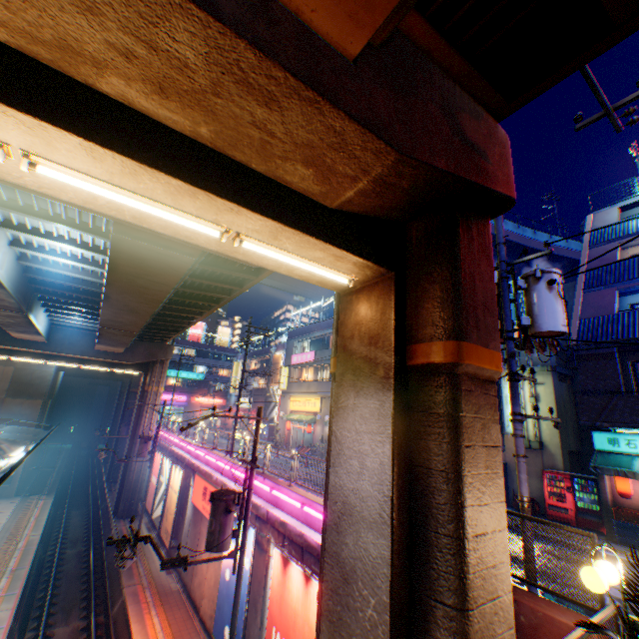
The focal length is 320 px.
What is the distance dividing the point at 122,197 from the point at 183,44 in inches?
75.8

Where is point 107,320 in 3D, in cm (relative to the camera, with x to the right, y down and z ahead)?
(-1169, 8, 1761)

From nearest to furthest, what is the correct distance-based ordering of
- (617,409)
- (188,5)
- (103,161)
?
(188,5), (103,161), (617,409)

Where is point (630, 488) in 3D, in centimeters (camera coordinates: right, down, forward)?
(1227, 668, 1261)

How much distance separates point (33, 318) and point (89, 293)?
4.62 meters

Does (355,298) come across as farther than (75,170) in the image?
Yes

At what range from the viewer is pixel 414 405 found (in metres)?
5.15

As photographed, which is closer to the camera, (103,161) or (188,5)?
(188,5)

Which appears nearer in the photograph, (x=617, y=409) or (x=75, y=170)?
(x=75, y=170)

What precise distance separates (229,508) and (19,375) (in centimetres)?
3555

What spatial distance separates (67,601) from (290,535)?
1727 centimetres

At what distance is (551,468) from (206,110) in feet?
65.9

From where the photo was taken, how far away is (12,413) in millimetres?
31672

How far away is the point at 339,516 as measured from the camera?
544 centimetres

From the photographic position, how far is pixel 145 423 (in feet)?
96.6

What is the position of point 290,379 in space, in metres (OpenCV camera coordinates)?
(-3.23, 6.62, 35.03)

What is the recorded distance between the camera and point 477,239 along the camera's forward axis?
229 inches

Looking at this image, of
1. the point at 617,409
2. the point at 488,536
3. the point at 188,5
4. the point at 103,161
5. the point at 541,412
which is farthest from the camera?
the point at 541,412

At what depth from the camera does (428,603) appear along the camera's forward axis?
428 centimetres

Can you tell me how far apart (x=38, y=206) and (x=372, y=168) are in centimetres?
1117

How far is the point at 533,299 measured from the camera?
26.0ft

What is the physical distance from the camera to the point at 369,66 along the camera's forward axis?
3.89 meters

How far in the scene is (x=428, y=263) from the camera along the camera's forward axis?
217 inches
